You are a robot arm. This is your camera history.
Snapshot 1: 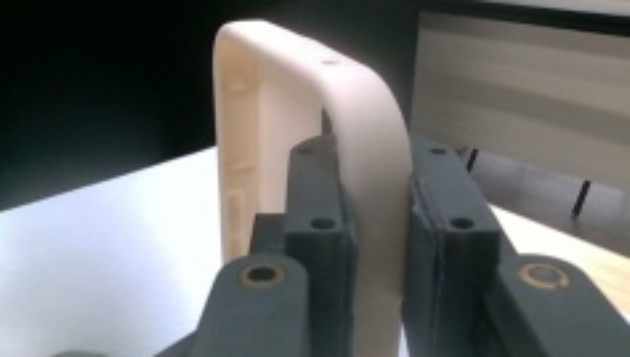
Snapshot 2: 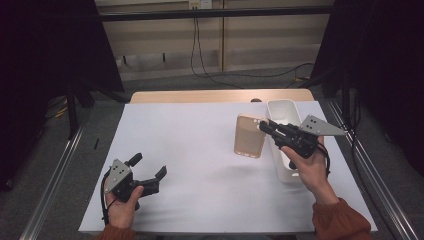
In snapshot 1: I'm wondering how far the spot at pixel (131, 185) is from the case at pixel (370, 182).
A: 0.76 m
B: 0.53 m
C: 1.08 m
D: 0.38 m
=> B
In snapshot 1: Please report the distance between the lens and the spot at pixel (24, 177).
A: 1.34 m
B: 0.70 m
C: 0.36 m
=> A
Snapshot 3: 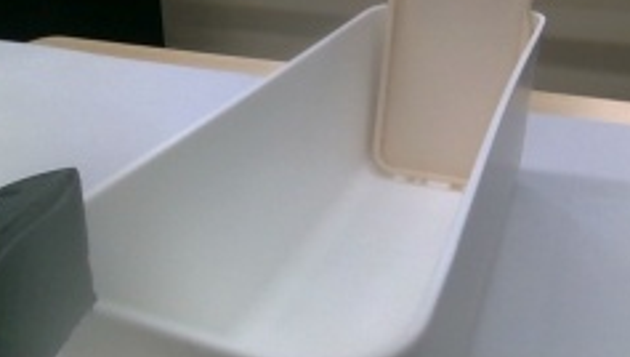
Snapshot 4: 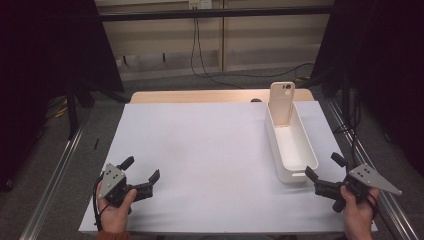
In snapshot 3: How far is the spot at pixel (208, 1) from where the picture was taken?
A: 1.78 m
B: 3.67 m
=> A
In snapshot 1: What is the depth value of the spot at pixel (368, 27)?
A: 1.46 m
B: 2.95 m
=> A
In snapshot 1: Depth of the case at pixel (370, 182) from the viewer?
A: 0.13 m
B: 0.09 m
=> B
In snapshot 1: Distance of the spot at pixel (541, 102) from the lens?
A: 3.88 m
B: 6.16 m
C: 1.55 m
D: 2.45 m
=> C
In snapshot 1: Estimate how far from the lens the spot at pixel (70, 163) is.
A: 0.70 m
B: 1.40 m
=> B
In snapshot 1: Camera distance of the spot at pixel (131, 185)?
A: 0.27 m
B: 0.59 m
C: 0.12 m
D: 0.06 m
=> B
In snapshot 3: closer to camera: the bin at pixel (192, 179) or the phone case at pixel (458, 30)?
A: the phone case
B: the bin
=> B
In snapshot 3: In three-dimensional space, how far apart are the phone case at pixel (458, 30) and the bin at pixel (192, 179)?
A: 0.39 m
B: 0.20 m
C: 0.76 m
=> B
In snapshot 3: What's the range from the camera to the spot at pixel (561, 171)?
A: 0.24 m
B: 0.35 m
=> B
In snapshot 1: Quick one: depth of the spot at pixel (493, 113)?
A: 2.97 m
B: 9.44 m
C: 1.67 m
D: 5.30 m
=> C
